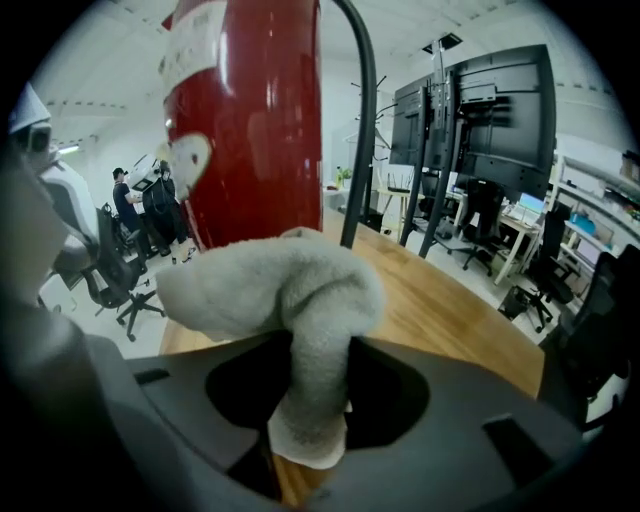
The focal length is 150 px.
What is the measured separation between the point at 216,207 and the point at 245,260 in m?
0.038

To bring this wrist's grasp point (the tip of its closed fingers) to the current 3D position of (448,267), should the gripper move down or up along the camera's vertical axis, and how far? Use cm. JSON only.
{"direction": "down", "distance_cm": 11.0}

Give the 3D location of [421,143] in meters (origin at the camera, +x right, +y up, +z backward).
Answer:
(0.584, 0.628, -0.644)

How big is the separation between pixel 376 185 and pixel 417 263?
1.737 meters

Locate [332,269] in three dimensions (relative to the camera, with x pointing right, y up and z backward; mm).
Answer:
(7, -8, -78)

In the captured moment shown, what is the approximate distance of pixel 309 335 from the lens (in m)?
0.074

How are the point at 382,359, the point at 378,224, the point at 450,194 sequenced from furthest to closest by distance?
1. the point at 450,194
2. the point at 378,224
3. the point at 382,359

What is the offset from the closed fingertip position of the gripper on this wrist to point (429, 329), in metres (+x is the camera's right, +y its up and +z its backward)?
(0.183, -0.067, -0.086)

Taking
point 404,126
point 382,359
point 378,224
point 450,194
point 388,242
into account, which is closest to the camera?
point 382,359

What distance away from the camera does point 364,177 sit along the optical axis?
128 mm

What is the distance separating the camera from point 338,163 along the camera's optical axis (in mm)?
1800

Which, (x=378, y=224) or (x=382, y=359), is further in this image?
(x=378, y=224)

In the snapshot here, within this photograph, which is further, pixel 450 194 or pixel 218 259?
pixel 450 194

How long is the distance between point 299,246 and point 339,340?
5.4 centimetres

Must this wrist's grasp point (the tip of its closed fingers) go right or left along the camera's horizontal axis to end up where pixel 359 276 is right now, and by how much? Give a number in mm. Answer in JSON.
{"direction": "right", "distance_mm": 29}

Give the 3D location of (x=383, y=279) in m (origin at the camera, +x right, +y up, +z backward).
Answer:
(0.137, -0.054, -0.303)

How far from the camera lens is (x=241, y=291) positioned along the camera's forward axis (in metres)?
0.074

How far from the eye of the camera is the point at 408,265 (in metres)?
0.341

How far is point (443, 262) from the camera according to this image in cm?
157.4

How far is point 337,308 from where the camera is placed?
77 mm

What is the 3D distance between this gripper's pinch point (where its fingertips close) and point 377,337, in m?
0.143

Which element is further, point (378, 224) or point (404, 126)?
point (378, 224)

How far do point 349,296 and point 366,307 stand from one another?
0.040 ft

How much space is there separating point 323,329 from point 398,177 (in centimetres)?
216.1

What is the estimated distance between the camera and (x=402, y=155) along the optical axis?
0.947 m

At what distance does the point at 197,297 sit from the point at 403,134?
1.422 meters

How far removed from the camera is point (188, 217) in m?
0.076
